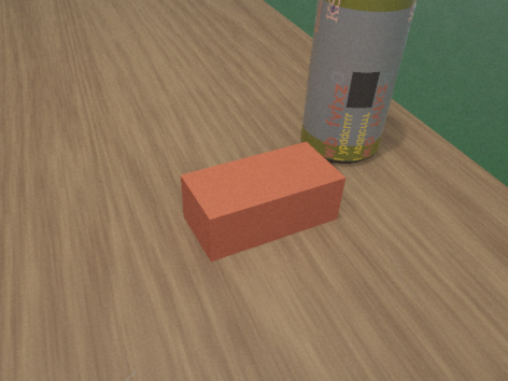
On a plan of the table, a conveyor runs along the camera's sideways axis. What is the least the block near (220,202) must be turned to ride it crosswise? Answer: 60 degrees
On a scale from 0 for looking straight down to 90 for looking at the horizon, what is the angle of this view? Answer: 52 degrees
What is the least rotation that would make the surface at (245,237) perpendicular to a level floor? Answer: 0 degrees
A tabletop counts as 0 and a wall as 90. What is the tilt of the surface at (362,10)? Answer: 90 degrees
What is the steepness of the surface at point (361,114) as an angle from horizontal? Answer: 90 degrees
